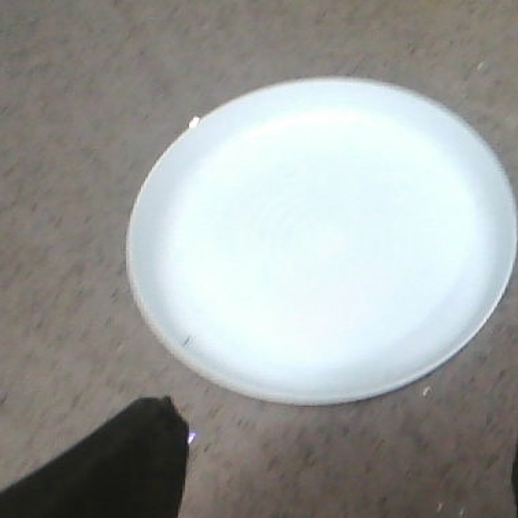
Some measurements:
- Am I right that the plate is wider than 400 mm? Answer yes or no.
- no
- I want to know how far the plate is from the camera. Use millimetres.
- About 336 mm from the camera.
